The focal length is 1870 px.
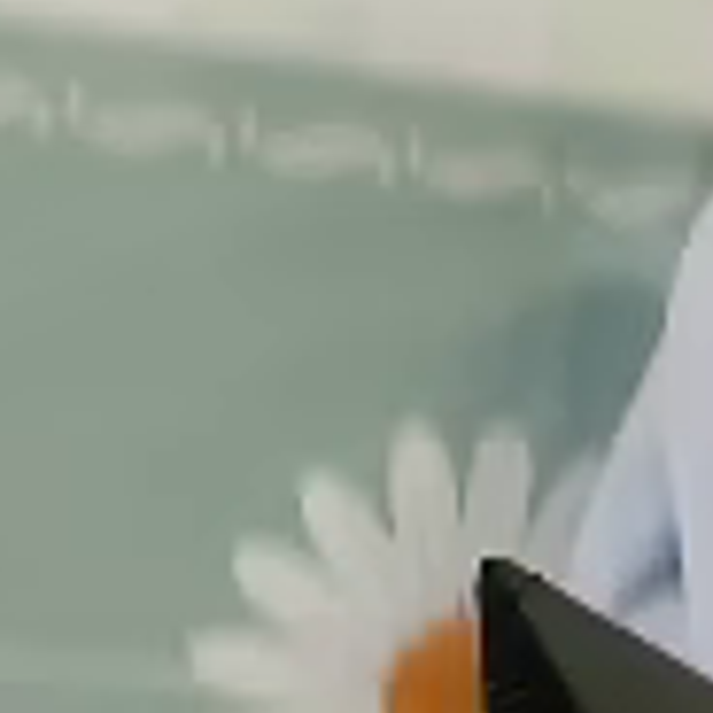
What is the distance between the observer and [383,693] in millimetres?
375

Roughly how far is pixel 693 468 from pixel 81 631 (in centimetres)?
12.8

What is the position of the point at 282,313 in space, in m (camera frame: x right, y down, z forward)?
(-0.015, -0.008, 0.370)

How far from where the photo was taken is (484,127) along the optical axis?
382mm

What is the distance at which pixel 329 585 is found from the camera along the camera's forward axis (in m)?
0.372

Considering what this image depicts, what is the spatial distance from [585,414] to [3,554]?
12.1cm

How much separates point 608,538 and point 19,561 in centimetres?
12.0

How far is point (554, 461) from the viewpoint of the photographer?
0.384 m

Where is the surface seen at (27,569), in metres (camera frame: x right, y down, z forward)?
(-0.064, 0.041, 0.359)

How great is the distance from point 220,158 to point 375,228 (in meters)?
0.034

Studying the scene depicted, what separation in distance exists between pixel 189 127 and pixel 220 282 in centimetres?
3.1

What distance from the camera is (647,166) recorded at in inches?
15.36

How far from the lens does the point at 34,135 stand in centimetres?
36.0

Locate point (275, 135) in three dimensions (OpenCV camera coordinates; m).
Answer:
(-0.016, -0.044, 0.371)

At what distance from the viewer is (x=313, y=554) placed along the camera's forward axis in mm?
371

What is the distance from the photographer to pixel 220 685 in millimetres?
367

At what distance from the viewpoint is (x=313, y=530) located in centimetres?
37.1

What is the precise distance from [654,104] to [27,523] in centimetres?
15.5
